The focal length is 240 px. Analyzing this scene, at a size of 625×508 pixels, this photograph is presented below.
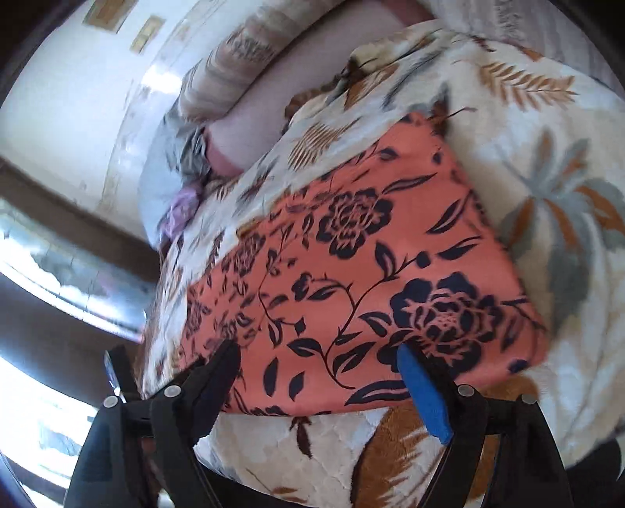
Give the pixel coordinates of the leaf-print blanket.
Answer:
(547, 176)

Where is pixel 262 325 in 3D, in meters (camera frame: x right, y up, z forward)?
(-0.051, -0.051, 0.231)

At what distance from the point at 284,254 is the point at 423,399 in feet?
0.68

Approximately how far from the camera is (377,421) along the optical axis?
0.14 metres

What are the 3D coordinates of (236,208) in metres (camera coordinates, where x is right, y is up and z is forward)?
(-0.176, 0.149, 0.509)

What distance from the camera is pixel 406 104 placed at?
246 millimetres

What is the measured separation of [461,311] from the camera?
0.375ft

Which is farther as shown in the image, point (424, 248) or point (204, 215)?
point (204, 215)

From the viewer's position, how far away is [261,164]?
526 millimetres

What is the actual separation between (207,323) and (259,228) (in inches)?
6.56

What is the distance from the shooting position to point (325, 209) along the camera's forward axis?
0.24 meters

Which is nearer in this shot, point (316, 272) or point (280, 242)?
point (316, 272)

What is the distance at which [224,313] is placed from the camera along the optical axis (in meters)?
0.31

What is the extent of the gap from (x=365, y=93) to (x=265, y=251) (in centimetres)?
33.4

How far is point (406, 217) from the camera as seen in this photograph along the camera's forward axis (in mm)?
163

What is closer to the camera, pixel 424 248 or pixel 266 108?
pixel 424 248

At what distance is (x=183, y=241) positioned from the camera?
2.579 feet

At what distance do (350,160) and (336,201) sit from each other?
64mm
